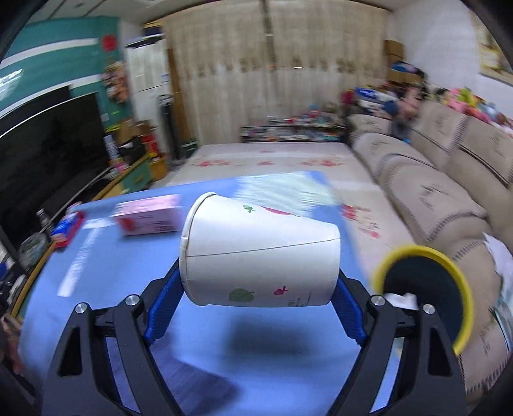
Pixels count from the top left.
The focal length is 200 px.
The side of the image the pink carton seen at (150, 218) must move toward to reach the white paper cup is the right.
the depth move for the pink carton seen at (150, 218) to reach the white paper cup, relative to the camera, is closer
